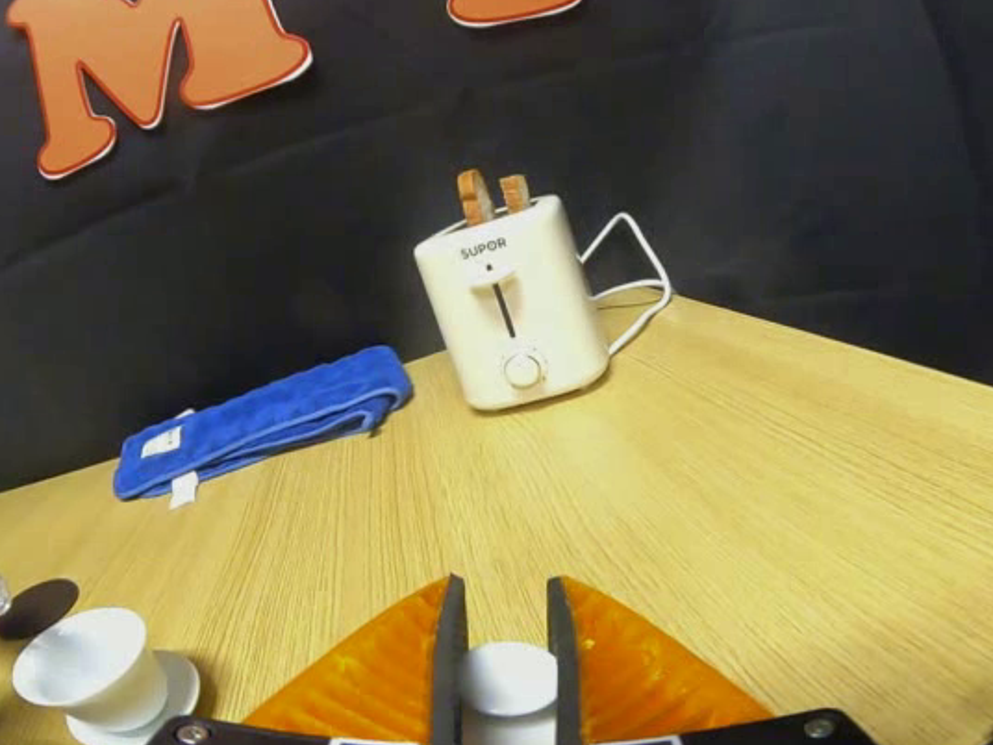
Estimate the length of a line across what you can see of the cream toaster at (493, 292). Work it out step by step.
True size: about 12.2 cm
Edges: (433, 314), (578, 263)
Size in the image = sqrt((578 - 433)^2 + (314 - 263)^2) = 154 px
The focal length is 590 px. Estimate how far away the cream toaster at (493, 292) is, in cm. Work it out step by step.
Distance from the camera = focal length * true size / size in the image = 590 * 12.2 / 154 = 46.7 cm
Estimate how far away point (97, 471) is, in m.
0.644
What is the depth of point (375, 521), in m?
0.348
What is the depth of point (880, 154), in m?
0.558
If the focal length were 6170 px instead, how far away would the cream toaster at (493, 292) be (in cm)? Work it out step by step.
Distance from the camera = focal length * true size / size in the image = 6170 * 12.2 / 154 = 488.8 cm
